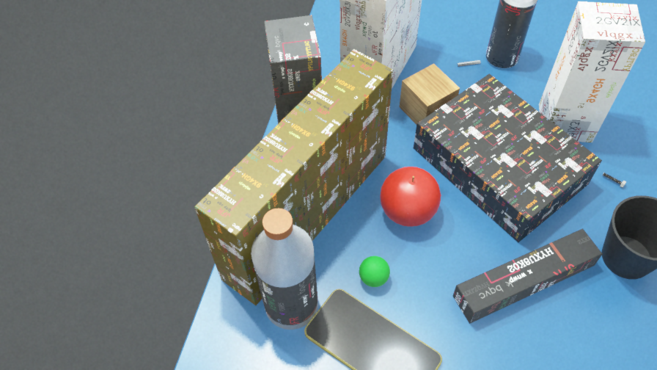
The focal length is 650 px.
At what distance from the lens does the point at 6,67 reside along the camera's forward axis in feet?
6.828

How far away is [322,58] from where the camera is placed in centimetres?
106.8

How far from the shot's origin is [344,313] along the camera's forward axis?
2.672ft

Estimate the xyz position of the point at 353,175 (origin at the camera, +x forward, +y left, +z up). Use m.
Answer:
(0.882, -0.034, 0.012)

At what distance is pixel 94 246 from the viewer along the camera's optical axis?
171.6 cm

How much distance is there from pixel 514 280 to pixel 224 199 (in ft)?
1.225

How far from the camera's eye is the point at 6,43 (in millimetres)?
2140

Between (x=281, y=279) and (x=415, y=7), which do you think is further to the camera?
(x=415, y=7)

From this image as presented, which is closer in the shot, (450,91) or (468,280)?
(468,280)

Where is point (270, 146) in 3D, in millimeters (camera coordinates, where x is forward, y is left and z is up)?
(739, 65, 44)

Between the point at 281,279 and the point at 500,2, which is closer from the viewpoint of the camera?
the point at 281,279

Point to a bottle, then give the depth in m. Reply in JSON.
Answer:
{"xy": [285, 271], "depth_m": 0.685}

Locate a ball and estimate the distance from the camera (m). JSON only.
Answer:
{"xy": [374, 271], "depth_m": 0.813}

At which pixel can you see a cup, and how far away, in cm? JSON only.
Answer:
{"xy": [636, 234], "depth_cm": 86.2}

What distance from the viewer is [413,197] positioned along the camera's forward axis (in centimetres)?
83.4

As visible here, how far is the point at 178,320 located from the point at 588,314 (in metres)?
1.060

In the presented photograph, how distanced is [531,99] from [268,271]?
0.546 meters

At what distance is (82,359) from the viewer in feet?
5.081

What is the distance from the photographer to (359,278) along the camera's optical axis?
849mm

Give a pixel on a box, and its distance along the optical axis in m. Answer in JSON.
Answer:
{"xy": [301, 167], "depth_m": 0.723}

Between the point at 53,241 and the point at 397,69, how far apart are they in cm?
114.9
